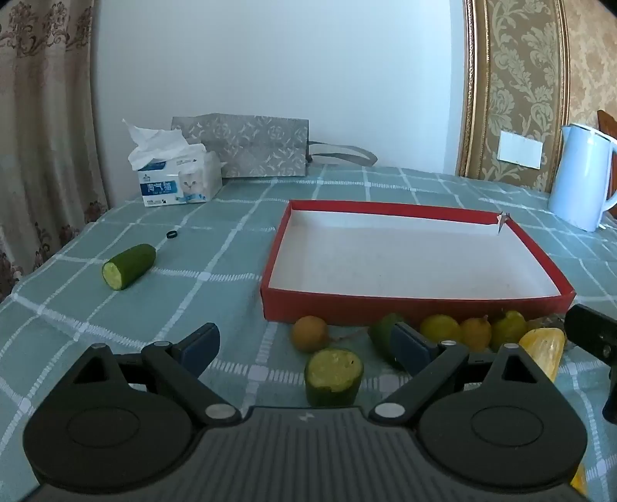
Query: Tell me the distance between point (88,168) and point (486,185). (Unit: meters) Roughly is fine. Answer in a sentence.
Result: Measured in 3D, the distance from point (88,168) to point (486,185) is 1.32 m.
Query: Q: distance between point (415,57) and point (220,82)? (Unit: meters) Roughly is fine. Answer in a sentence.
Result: From point (415,57) to point (220,82) it is 0.59 m.
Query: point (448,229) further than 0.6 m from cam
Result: No
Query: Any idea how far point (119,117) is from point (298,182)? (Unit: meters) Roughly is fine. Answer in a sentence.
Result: The distance separating point (119,117) and point (298,182) is roughly 0.82 m.
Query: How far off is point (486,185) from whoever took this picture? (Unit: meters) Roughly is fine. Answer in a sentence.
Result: The distance between the lens and point (486,185) is 0.61 m.
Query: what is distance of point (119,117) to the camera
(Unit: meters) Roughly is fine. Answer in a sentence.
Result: Seen from the camera, point (119,117) lies at a depth of 0.81 m.
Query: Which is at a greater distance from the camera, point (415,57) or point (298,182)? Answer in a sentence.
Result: Between point (415,57) and point (298,182), the object deeper in the scene is point (415,57).
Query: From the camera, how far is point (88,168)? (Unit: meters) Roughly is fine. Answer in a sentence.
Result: The range from the camera to point (88,168) is 0.84 m.
